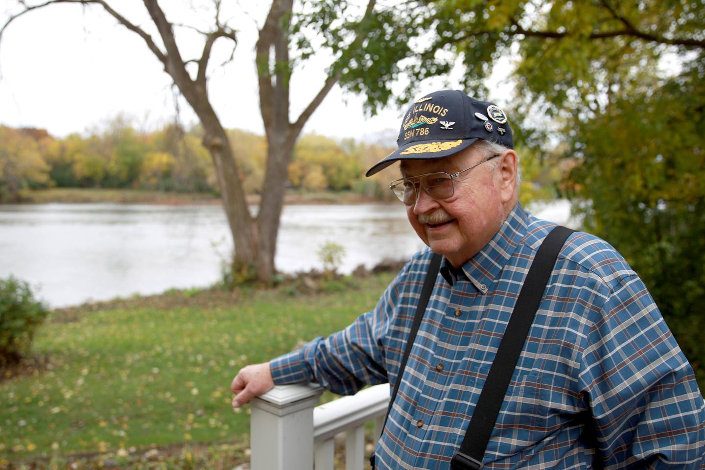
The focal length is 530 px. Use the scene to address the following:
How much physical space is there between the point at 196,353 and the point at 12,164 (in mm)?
11495

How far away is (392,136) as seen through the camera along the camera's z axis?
26.6ft

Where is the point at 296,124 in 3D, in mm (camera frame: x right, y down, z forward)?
(-1360, -2703, 13016)

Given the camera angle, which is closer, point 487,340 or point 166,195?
point 487,340

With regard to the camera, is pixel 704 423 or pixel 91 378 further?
pixel 91 378

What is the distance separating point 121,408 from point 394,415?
197 inches

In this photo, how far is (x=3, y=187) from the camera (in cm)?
2247

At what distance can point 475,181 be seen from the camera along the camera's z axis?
57.4 inches

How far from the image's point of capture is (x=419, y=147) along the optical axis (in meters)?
1.45

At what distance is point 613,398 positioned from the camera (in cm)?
120

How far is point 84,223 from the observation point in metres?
34.1

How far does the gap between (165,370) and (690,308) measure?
6.31 m

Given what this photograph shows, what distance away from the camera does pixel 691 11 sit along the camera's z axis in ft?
14.4

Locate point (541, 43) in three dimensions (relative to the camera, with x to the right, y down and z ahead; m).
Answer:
(1.59, -1.61, 4.48)

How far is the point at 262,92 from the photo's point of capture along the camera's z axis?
1297cm

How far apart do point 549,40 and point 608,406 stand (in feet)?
13.8

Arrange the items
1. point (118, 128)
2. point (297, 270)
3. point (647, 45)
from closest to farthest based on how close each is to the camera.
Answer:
point (647, 45)
point (118, 128)
point (297, 270)

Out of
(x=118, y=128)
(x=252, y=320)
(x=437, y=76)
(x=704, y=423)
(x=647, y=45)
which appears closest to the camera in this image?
(x=704, y=423)

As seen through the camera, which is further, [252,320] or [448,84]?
[252,320]

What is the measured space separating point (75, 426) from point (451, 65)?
4864 mm

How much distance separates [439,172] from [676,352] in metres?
0.71

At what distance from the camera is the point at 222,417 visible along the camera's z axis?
5.29 meters

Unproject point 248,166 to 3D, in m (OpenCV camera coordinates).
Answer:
(-3.61, -2.37, 18.47)
